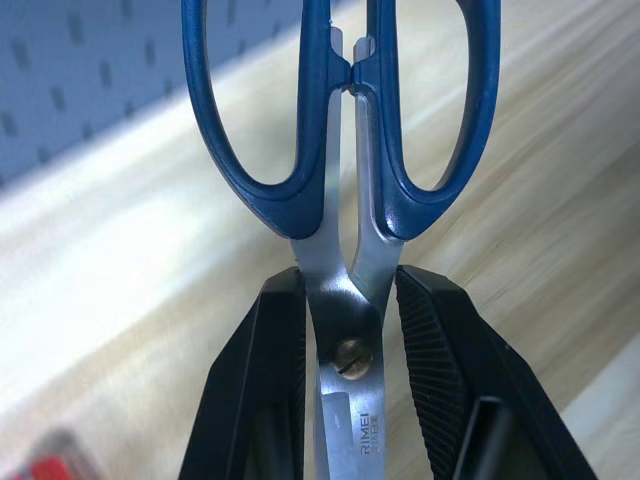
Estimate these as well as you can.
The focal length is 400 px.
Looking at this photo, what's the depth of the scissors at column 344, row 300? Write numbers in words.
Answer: Nine centimetres.
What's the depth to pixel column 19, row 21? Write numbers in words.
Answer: Fifteen centimetres.
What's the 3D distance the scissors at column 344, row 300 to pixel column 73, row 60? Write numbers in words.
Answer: Seventeen centimetres.
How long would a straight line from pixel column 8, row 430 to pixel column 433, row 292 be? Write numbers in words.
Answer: Nineteen centimetres.
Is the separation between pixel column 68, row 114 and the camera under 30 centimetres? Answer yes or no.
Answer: Yes.
